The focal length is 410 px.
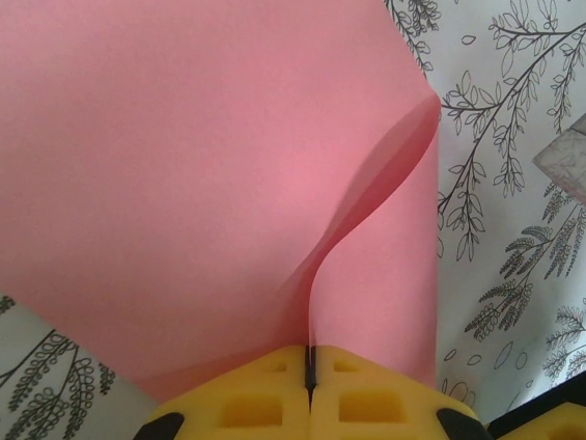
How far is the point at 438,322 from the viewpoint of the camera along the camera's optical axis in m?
0.116

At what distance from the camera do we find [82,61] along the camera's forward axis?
0.067 meters

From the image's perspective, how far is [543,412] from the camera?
0.103 meters

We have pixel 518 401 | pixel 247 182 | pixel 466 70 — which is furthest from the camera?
pixel 518 401

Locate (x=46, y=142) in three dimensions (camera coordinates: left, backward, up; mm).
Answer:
(40, -66, 13)

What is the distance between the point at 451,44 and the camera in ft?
0.350

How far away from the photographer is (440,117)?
108 millimetres

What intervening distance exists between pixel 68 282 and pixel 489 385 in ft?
0.421

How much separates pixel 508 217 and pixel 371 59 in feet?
0.229

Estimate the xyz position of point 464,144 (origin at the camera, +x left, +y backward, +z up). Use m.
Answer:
(-0.049, -0.113, 0.021)

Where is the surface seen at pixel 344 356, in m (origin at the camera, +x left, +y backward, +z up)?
(-0.011, -0.083, -0.028)

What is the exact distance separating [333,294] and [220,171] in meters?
0.039

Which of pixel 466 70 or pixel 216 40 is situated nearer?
pixel 216 40

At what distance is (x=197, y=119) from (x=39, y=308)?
0.043 meters

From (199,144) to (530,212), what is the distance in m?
0.112

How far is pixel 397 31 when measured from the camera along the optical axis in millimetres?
98

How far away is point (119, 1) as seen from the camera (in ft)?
0.226

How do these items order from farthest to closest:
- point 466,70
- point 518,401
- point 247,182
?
point 518,401, point 466,70, point 247,182

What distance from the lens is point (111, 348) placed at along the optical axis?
75 mm

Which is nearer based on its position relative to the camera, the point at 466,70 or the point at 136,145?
the point at 136,145

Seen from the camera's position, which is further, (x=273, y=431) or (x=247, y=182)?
(x=247, y=182)

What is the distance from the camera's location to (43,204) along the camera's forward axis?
67 millimetres

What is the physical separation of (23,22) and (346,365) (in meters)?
0.081
